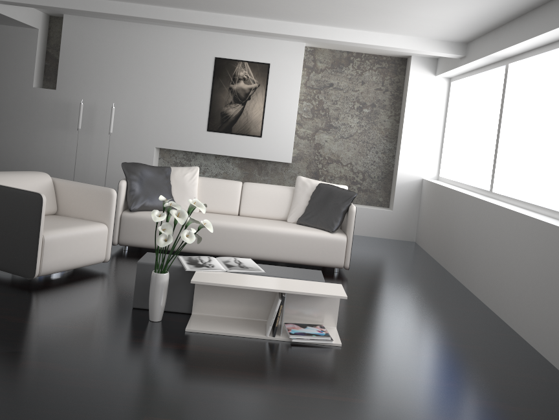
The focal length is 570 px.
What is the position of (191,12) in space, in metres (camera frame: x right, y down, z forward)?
(-0.98, -2.18, 6.18)

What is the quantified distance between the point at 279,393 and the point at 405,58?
234 inches

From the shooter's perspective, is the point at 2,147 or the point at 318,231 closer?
the point at 318,231

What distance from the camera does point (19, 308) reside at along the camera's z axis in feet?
12.1

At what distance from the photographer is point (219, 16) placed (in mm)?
6175

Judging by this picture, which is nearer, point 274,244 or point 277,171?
point 274,244

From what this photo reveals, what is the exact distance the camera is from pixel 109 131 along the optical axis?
738 cm

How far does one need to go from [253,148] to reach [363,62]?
76.8 inches

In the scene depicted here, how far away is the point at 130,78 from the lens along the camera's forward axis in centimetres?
760

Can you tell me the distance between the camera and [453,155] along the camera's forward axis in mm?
7630

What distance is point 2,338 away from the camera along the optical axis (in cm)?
321

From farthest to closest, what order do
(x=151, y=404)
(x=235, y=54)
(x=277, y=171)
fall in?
(x=277, y=171)
(x=235, y=54)
(x=151, y=404)

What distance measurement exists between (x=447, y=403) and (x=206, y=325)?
4.97ft

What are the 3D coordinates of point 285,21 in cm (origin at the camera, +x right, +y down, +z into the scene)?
(7, -208, 614)

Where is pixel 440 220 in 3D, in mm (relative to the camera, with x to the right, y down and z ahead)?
(1880, 116, 6620)

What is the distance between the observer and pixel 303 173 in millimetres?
7993

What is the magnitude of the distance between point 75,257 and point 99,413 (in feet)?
6.79

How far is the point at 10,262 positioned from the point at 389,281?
3.22 m

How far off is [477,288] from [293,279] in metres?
2.20

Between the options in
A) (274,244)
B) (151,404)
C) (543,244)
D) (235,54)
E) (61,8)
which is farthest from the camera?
(235,54)

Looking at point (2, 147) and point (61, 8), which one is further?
point (2, 147)

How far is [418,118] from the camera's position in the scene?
298 inches

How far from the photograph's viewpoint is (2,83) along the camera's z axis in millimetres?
7646
